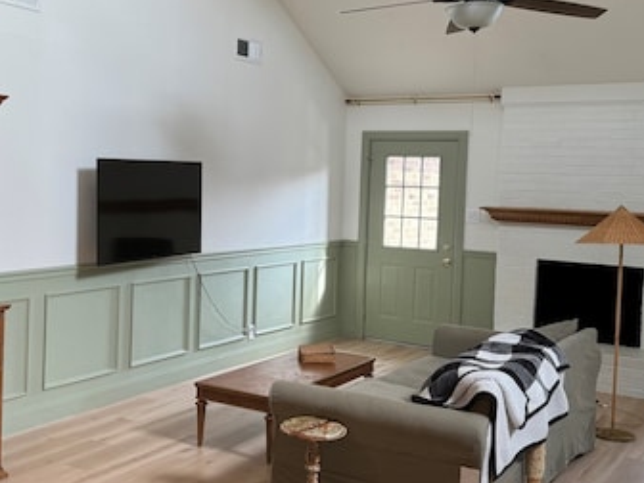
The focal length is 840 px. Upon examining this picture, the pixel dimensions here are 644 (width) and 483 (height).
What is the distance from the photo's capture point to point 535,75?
7.35 m

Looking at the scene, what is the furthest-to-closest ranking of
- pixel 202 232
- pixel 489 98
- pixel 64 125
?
pixel 489 98
pixel 202 232
pixel 64 125

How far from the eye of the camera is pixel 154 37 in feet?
19.3

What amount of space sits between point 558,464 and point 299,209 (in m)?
3.65

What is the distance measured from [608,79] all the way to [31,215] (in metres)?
4.78

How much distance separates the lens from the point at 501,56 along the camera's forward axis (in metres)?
7.24

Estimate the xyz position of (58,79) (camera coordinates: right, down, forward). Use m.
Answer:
(-1.67, -1.03, 5.15)

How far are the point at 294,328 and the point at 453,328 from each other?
2.31 meters

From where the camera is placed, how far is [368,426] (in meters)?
3.81

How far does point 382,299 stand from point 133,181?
11.6ft

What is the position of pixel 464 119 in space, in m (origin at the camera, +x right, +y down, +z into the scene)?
(1.32, -1.14, 7.93)

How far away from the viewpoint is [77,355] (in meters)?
5.44

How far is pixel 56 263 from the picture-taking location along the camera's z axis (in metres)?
5.23

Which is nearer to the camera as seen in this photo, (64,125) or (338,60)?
(64,125)

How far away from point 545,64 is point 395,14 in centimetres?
133

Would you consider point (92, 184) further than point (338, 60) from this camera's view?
No

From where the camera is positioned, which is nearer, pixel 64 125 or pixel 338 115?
pixel 64 125

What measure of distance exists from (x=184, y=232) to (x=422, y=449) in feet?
9.71

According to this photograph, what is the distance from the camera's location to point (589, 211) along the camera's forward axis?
724 cm

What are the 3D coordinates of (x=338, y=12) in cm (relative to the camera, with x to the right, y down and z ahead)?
(13, -196, 714)

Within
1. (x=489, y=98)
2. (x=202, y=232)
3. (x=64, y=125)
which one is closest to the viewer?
(x=64, y=125)

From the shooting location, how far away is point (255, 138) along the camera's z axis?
23.2 ft

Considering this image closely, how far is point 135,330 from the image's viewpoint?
5897mm
